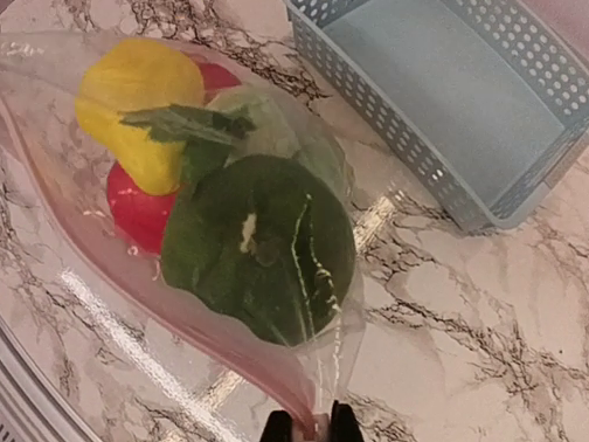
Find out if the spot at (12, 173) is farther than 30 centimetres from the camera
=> Yes.
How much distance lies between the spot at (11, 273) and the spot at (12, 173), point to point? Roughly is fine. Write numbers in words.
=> Twelve centimetres.
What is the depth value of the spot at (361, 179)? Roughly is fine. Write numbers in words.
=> Thirty-nine centimetres.
